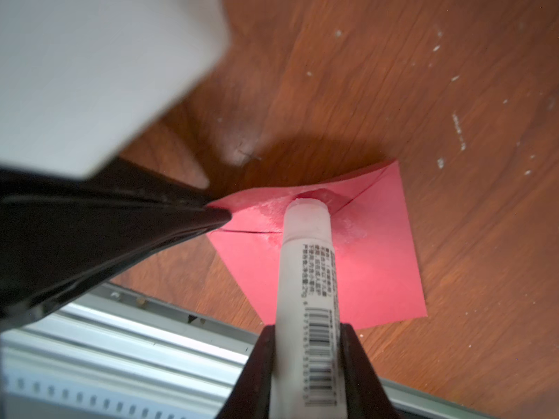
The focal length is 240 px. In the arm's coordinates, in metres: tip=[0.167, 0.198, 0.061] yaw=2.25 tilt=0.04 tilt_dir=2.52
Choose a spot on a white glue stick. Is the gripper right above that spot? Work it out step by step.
White glue stick: pixel (306, 377)
Where the gripper would land: (309, 254)
Offset right in the picture ≈ -0.002 m
Offset up in the picture ≈ 0.016 m (measured parallel to the ground, though from here the point appears below the landing spot)
Picture right, in the arm's axes = (cos(yaw), sin(yaw)) = (cos(2.25), sin(2.25)) = (-0.628, 0.778)
Picture up, in the arm's axes = (-sin(yaw), cos(yaw)) = (-0.778, -0.628)
Move = offset right × picture right + offset up × picture up = -0.002 × (-0.628, 0.778) + 0.016 × (-0.778, -0.628) = (-0.011, -0.012) m
New position = tip + move = (0.167, 0.198) + (-0.011, -0.012) = (0.156, 0.186) m
Distance to move = √((-0.011)² + (-0.012)²) = 0.016 m
Lined up (within 0.02 m)? 0.016 < 0.02, so yes
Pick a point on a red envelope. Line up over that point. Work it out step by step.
Red envelope: pixel (381, 297)
Where the gripper would land: (309, 254)
Offset right in the picture ≈ 0.049 m
Offset up in the picture ≈ -0.035 m
Picture right, in the arm's axes = (cos(yaw), sin(yaw)) = (cos(2.25), sin(2.25)) = (-0.628, 0.778)
Picture up, in the arm's axes = (-sin(yaw), cos(yaw)) = (-0.778, -0.628)
Move = offset right × picture right + offset up × picture up = 0.049 × (-0.628, 0.778) + (-0.035) × (-0.778, -0.628) = (-0.004, 0.060) m
New position = tip + move = (0.167, 0.198) + (-0.004, 0.060) = (0.163, 0.258) m
Distance to move = √((-0.004)² + 0.060²) = 0.060 m
Lined up already (within 0.02 m)? 0.060 ≥ 0.02, so no
